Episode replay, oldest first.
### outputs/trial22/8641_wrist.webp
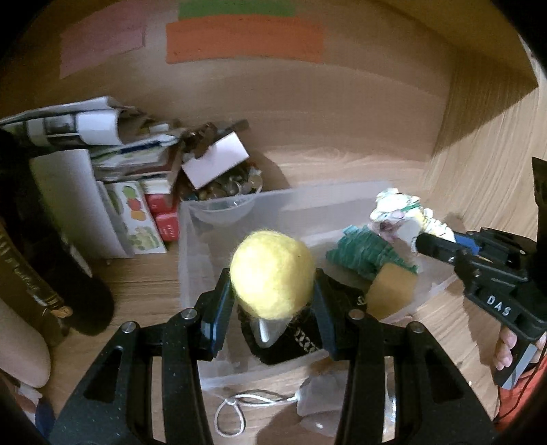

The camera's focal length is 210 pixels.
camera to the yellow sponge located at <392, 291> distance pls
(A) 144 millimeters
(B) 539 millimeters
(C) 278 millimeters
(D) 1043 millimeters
A
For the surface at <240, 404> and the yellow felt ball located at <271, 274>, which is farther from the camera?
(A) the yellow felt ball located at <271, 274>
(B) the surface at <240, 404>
B
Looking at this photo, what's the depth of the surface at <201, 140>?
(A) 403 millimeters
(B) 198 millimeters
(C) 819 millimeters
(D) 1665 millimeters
B
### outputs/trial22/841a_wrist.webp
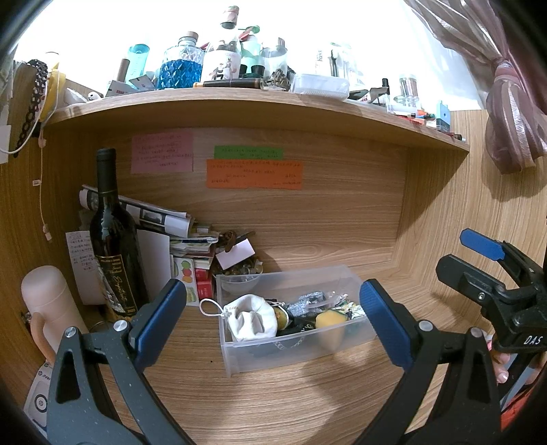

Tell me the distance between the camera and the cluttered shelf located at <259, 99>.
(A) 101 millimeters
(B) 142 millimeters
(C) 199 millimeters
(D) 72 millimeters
C
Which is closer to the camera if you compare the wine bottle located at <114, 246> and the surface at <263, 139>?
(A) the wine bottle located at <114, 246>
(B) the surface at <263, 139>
A
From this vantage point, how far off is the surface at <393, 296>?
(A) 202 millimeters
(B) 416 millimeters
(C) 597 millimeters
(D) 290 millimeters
B
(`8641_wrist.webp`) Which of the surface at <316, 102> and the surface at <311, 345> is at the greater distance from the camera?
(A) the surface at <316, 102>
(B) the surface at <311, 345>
A
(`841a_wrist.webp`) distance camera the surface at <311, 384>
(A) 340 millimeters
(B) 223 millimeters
B
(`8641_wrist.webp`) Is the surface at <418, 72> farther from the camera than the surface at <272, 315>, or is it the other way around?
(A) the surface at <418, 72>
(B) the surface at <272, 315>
A
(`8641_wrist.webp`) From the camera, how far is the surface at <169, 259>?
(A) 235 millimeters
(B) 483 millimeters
A
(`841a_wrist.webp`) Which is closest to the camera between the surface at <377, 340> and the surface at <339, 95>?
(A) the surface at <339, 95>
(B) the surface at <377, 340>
A
